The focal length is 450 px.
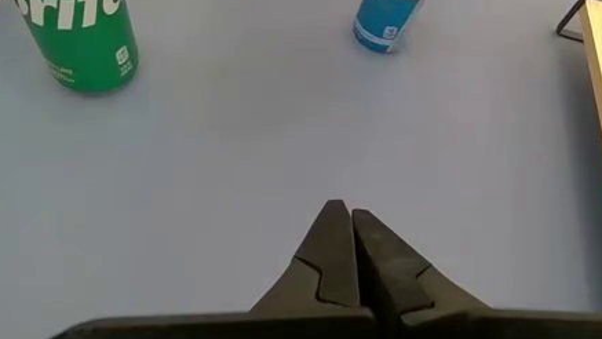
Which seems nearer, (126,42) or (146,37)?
(126,42)

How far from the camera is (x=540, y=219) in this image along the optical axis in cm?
34.6

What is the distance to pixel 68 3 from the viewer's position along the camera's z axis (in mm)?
267

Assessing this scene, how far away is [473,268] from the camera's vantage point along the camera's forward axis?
318 mm

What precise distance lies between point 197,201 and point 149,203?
0.107ft

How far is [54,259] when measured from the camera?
0.284m

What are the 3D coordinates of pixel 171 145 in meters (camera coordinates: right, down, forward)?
(-0.097, -0.018, 0.335)

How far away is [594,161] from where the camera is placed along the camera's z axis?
382 mm

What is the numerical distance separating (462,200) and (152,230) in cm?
23.0

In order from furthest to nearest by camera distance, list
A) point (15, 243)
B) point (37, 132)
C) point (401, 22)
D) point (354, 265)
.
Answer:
1. point (401, 22)
2. point (37, 132)
3. point (15, 243)
4. point (354, 265)

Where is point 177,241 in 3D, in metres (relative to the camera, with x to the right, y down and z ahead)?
(-0.083, 0.048, 0.300)

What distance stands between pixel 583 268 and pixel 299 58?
0.926 feet

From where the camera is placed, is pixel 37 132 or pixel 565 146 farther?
pixel 565 146

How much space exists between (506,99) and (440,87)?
0.211 feet

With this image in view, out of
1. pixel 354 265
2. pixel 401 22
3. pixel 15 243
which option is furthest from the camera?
pixel 401 22

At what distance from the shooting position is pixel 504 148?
0.376 meters

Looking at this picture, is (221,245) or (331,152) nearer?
(221,245)

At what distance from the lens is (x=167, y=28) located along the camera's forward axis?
1.285 feet

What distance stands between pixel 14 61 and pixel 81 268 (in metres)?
0.188

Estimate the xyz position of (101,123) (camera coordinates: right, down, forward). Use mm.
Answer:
(-151, -35, 336)

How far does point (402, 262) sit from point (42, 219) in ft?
0.949

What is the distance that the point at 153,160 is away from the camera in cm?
32.7

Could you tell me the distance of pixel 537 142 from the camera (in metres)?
0.384
